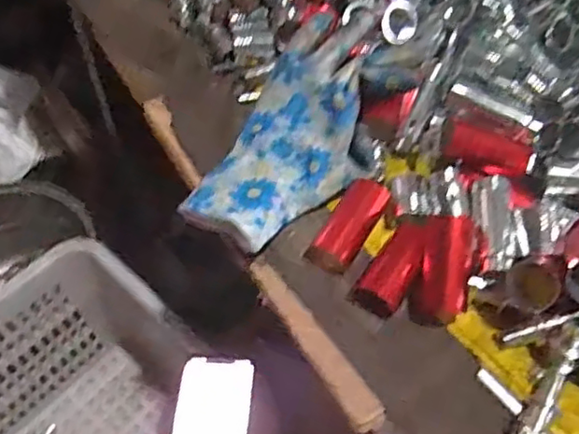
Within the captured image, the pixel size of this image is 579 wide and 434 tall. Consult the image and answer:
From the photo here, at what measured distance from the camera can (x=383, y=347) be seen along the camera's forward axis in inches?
15.81

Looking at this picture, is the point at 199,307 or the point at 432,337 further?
the point at 199,307

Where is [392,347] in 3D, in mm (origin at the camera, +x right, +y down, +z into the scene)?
(66, 83, 401)

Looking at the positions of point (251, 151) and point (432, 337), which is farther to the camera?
point (251, 151)

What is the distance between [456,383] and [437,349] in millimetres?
23

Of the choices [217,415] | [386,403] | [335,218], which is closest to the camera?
[386,403]

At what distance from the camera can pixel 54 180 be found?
42.42 inches

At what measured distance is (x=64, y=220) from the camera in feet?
3.636

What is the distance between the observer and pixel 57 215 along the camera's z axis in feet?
3.593

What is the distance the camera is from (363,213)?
0.424 meters

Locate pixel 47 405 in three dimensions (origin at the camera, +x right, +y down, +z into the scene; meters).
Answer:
(-0.350, 0.273, 0.943)

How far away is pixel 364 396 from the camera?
1.261 ft

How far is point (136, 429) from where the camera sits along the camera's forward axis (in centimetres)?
93.3

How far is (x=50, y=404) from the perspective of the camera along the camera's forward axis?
37.25 inches

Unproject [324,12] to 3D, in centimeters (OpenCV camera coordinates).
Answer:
(2.7, -15.6, 47.6)

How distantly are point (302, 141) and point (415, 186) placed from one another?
0.086 m

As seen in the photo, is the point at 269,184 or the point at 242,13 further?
the point at 242,13

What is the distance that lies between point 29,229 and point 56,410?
306 millimetres

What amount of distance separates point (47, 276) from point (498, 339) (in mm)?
581

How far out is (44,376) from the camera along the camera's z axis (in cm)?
90.4

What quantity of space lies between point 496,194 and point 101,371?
74.4 centimetres

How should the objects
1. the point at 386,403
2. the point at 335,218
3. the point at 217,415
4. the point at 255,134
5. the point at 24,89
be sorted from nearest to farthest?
the point at 386,403 < the point at 335,218 < the point at 255,134 < the point at 217,415 < the point at 24,89

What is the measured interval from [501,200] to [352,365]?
0.480ft
